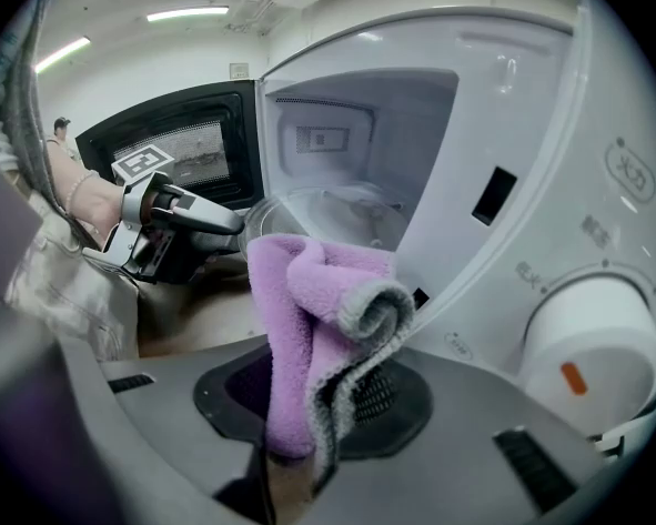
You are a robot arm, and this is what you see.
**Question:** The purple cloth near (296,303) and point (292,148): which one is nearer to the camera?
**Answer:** The purple cloth near (296,303) is closest.

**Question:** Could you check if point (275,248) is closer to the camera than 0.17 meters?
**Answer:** Yes.

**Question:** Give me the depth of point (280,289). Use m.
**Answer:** It's roughly 0.092 meters from the lens.

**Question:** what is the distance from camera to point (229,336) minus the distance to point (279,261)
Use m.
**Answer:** The gap is 0.069 meters.

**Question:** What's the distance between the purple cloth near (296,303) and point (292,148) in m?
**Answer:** Around 0.333 meters.

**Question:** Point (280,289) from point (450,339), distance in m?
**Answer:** Close to 0.085 meters.

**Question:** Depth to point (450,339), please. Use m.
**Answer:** I'd say 0.058 meters.

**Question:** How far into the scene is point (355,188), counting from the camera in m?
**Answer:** 0.377 meters, roughly.

